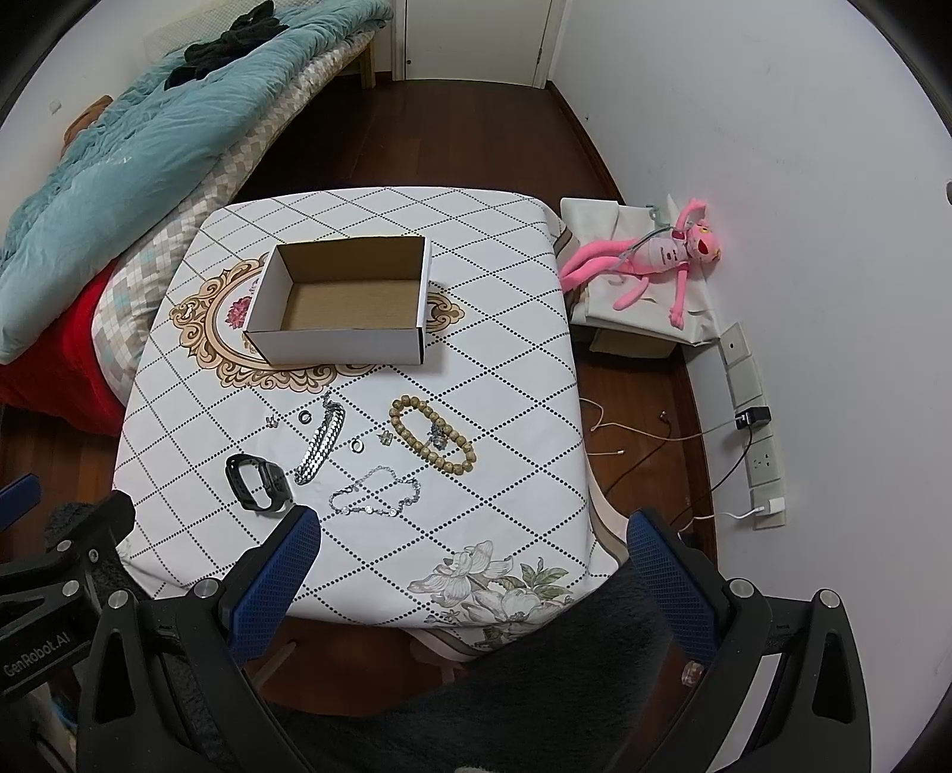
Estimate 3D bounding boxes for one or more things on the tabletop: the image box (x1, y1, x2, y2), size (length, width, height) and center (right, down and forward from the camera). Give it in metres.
- black smart watch: [226, 453, 292, 513]; [0.070, 0.055, 0.025]; [-0.210, 0.089, 0.295] m
- white cardboard box: [244, 235, 431, 369]; [0.183, 0.135, 0.066]; [-0.142, -0.092, 0.360] m

